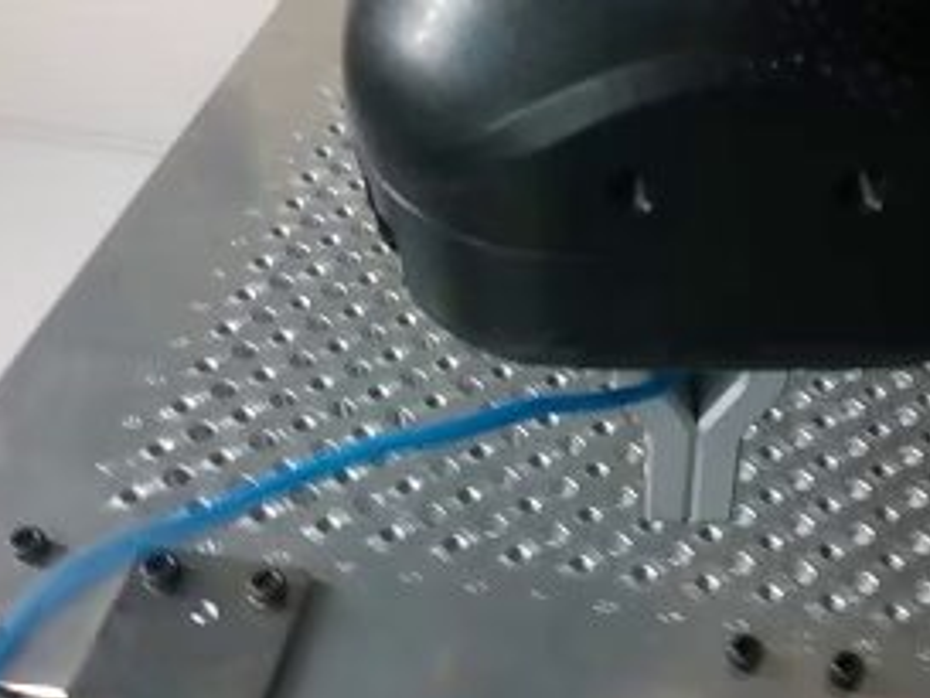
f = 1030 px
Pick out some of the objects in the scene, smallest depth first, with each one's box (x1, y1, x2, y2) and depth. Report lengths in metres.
- black bolt: [140, 552, 184, 592]; 0.296 m
- black bolt: [249, 569, 290, 609]; 0.298 m
- black bolt: [10, 524, 55, 565]; 0.302 m
- black bolt: [828, 650, 865, 691]; 0.310 m
- black bolt: [726, 633, 766, 674]; 0.310 m

